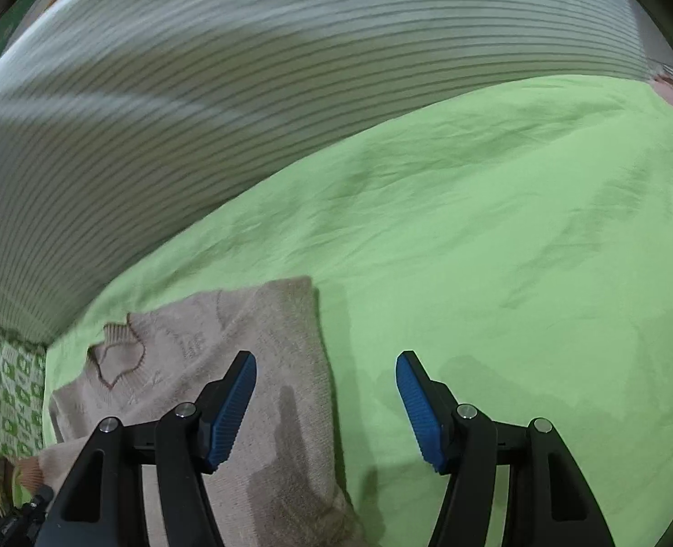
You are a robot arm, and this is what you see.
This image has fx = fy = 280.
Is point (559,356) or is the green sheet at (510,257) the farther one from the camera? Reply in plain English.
That would be the green sheet at (510,257).

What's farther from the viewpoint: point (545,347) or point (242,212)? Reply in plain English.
The more distant is point (242,212).

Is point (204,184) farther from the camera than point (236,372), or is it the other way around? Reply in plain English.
The more distant is point (204,184).

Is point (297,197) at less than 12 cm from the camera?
no

